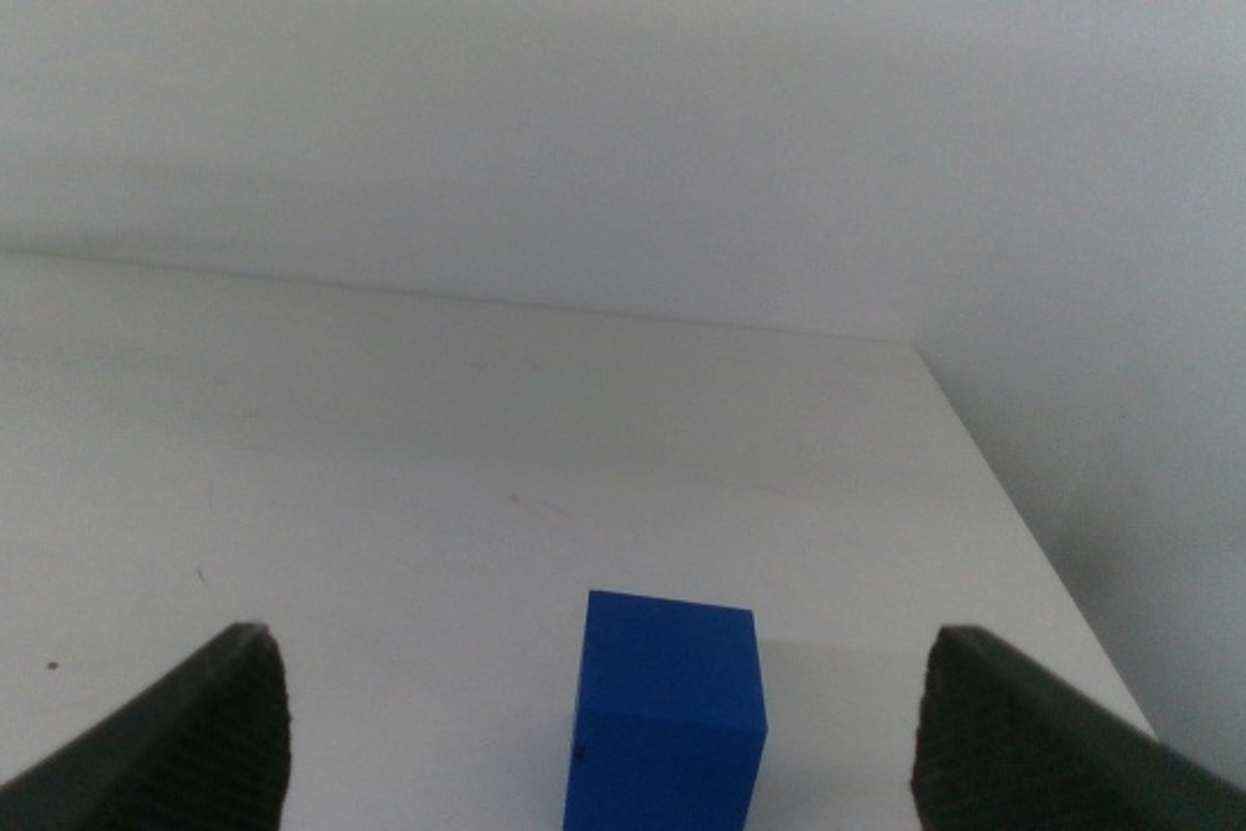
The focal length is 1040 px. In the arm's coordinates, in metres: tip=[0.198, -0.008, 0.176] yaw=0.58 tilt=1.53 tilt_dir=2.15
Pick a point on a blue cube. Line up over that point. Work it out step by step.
Blue cube: pixel (670, 707)
Where the gripper would land: below the picture
Error right in the picture ≈ 0.029 m
Error up in the picture ≈ 0.121 m
Picture right, in the arm's axes = (cos(yaw), sin(yaw)) = (cos(0.58), sin(0.58)) = (0.836, 0.548)
Picture up, in the arm's axes = (-sin(yaw), cos(yaw)) = (-0.548, 0.836)
Move = error right × picture right + error up × picture up = 0.029 × (0.836, 0.548) + 0.121 × (-0.548, 0.836) = (-0.042, 0.117) m
Target = tip + move = (0.198, -0.008) + (-0.042, 0.117) = (0.156, 0.109) m
Length of the move = √((-0.042)² + 0.117²) = 0.124 m
Lined up already (within 0.02 m)? 0.124 ≥ 0.02, so no
